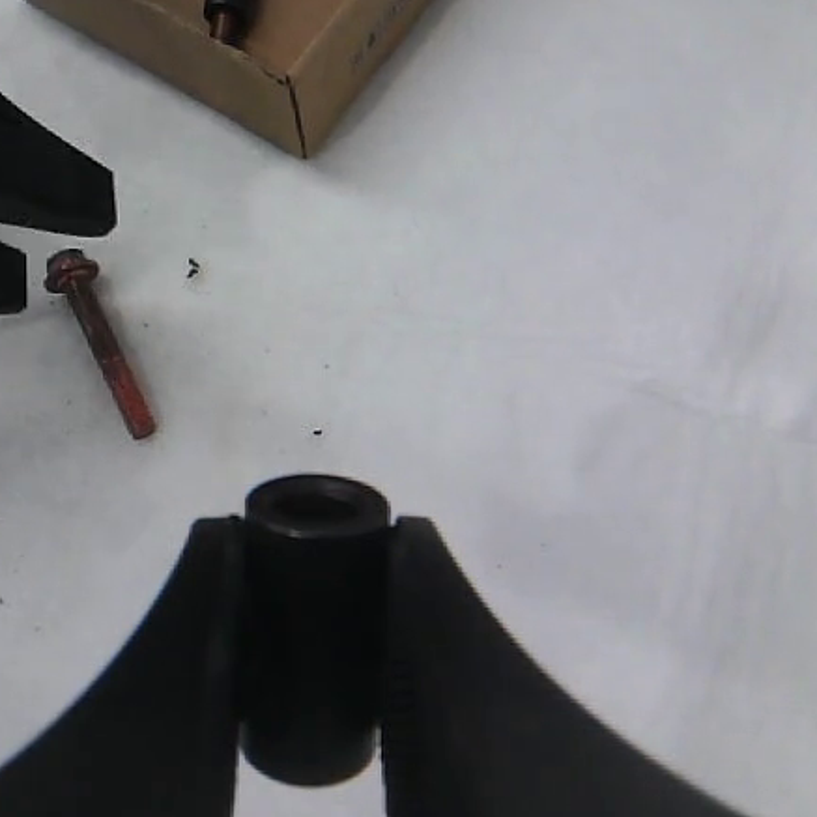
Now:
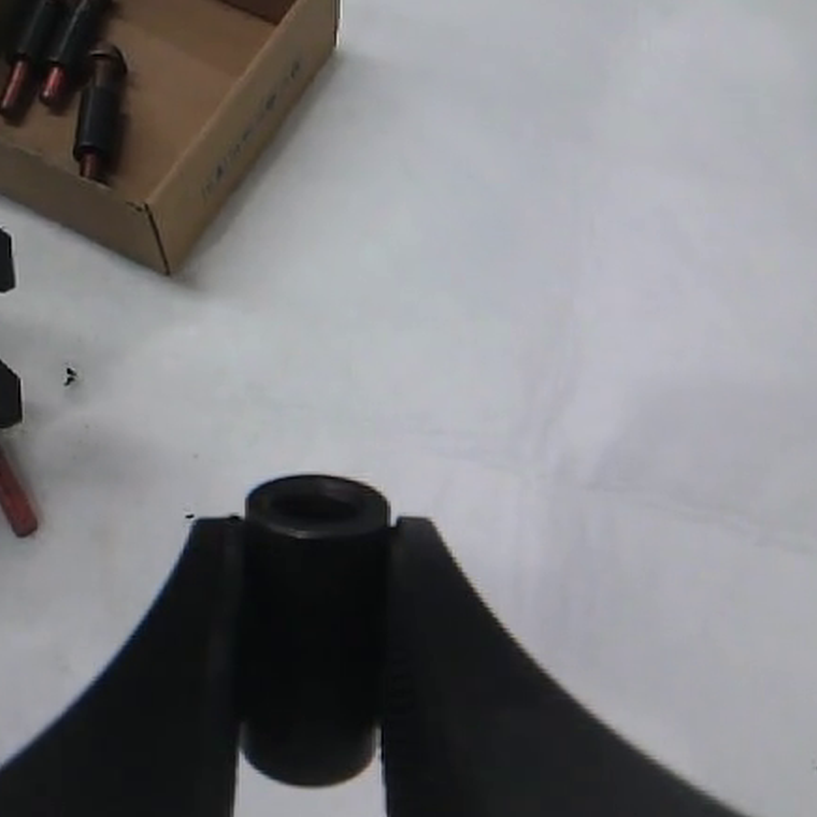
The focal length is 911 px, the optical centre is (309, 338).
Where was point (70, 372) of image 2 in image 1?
[193, 264]
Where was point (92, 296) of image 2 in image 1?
[220, 179]
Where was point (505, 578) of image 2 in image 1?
[677, 534]
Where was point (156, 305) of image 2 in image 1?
[289, 193]
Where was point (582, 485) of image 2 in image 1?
[779, 433]
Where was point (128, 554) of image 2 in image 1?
[249, 468]
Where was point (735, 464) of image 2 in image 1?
out of view
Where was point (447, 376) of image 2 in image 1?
[623, 295]
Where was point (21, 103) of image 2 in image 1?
out of view
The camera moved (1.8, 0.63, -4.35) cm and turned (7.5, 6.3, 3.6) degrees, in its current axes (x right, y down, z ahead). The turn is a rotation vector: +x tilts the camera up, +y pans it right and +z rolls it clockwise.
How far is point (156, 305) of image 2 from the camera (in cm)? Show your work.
Match in image 1: (289, 193)
Lens distortion: small
Without the rotation = (289, 193) rotated by (-7.5, -6.3, -3.6) degrees = (184, 317)
Parallax in x = 184 - 156 = 28 px
Pixels from centre = 184 - 309 = -125 px
Depth = (focal length · move right - pixels from centre · move ahead) / parallax = (911 · 1.8 - (-125) · (-4.35)) / 28 = (1639.8 - 543.75) / 28 = 1096.05 / 28 = 39.1 cm
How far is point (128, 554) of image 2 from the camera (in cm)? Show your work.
Match in image 1: (249, 468)
Lens distortion: small
Without the rotation = (249, 468) rotated by (-7.5, -6.3, -3.6) degrees = (157, 602)
Parallax in y = 602 - 554 = 48 px
Pixels from centre = 602 - 338 = 264 px
Depth = (focal length · move down - pixels from centre · move ahead) / parallax = (911 · 0.63 - 264 · (-4.35)) / 48 = (573.93 - (-1148.4)) / 48 = 1722.33 / 48 = 35.9 cm
